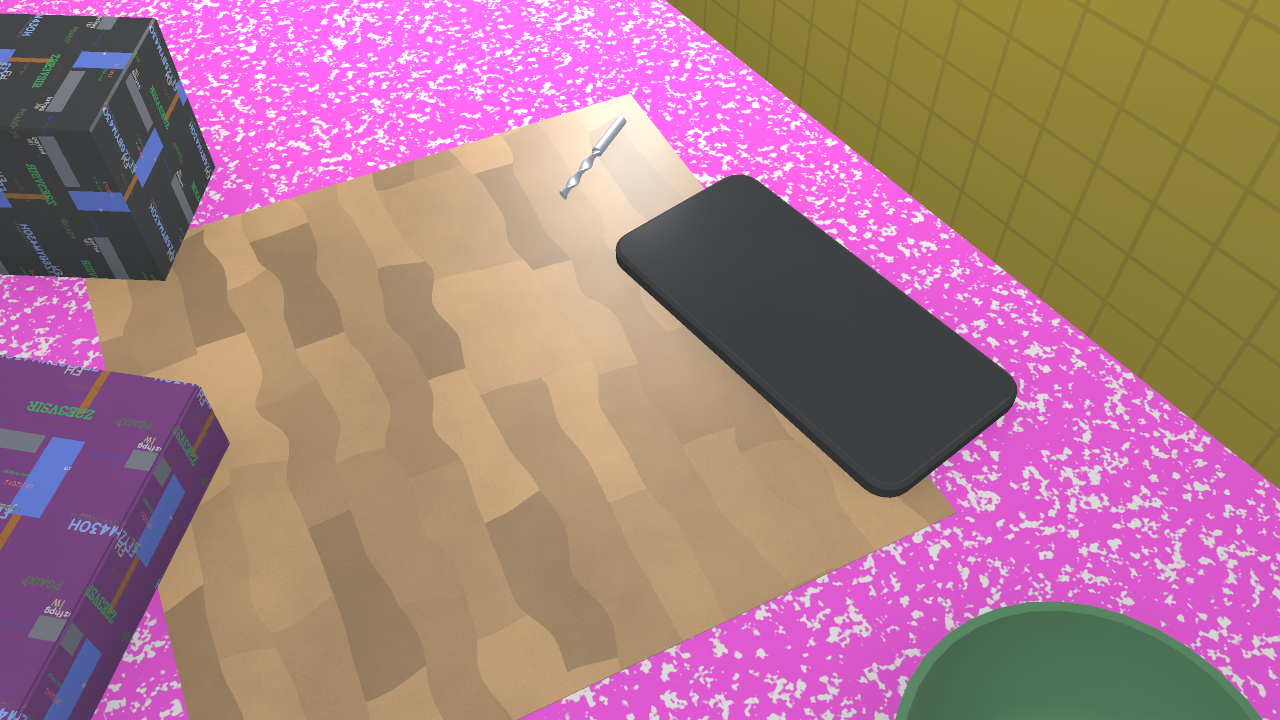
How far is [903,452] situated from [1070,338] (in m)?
0.097

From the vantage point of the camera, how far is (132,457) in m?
0.348

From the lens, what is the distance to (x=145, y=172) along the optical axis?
1.387 ft

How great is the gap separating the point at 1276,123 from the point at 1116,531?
40.0cm

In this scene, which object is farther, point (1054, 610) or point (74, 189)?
point (74, 189)

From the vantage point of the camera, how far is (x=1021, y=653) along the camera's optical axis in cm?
32.7

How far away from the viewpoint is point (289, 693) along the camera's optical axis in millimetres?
335

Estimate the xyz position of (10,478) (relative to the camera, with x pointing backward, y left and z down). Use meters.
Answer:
(-0.343, 0.199, 0.037)

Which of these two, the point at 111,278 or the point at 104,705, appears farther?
the point at 111,278

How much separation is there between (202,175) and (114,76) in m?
0.075

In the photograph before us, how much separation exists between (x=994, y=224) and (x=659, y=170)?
487mm

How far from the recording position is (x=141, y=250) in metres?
0.429

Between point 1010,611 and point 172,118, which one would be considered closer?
point 1010,611

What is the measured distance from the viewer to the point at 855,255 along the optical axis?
0.443 m

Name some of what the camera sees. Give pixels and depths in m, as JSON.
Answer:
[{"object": "phone", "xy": [818, 333], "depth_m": 0.415}]

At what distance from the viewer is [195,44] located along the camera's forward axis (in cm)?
54.5

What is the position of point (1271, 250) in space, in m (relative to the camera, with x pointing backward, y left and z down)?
(-0.685, -0.399, -0.069)

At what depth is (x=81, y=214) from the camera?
415mm
